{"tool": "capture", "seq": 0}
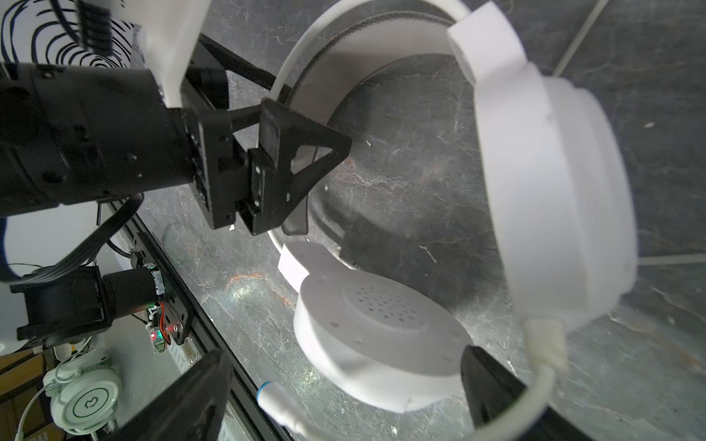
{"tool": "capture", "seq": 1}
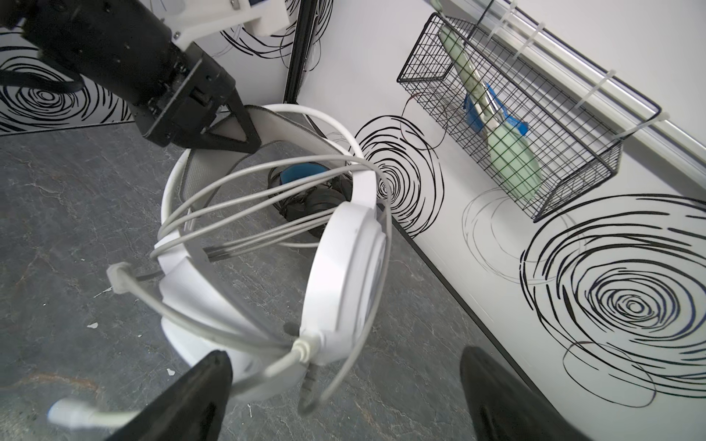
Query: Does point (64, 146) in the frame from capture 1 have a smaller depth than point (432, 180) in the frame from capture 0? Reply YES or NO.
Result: NO
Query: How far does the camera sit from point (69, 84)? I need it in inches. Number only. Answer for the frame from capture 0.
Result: 4.4
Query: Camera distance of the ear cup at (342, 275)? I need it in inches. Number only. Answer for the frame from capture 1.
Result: 4.9
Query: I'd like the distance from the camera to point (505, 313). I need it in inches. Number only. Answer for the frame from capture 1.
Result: 21.9
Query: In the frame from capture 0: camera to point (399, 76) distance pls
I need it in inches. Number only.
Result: 7.1
